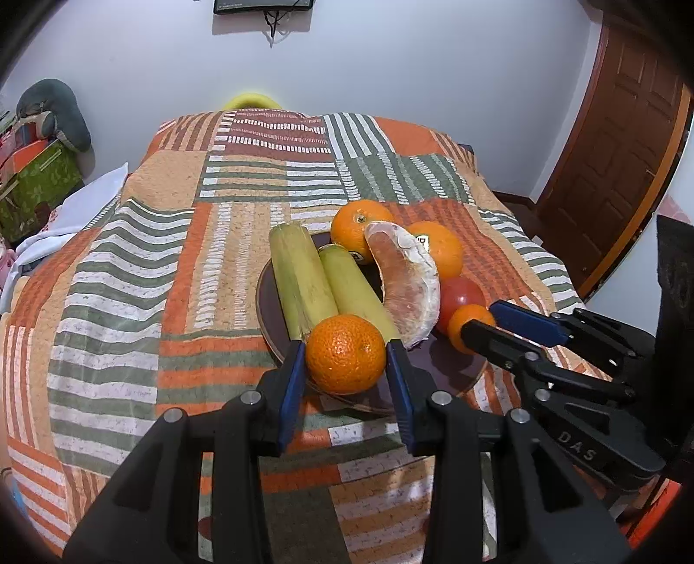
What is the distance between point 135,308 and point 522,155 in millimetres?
2130

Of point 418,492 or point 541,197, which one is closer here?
point 418,492

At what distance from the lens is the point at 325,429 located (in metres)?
0.149

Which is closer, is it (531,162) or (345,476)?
(345,476)

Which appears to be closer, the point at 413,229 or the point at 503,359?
the point at 503,359

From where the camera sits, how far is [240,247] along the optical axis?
9.78 inches

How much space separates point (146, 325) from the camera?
16.2cm

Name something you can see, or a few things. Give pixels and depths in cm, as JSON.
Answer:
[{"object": "mandarin", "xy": [345, 354], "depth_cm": 10.4}, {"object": "peeled pomelo segment", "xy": [410, 284], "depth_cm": 19.2}, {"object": "brown plate", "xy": [266, 303], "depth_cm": 17.9}, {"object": "striped patchwork quilt", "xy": [129, 269], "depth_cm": 18.6}]

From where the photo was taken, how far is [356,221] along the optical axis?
0.749 feet

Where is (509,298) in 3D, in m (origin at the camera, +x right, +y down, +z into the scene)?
(0.180, 0.021, 0.258)

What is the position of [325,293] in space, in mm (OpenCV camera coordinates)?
(-14, 9, 168)

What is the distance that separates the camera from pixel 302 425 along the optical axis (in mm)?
149

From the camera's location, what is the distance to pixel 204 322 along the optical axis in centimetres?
17.6

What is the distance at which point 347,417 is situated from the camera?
15.7cm

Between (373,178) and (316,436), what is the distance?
0.332m

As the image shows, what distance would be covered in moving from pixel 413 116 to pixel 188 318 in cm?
139.7

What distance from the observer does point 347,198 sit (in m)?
0.342

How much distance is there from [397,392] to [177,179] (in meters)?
0.361
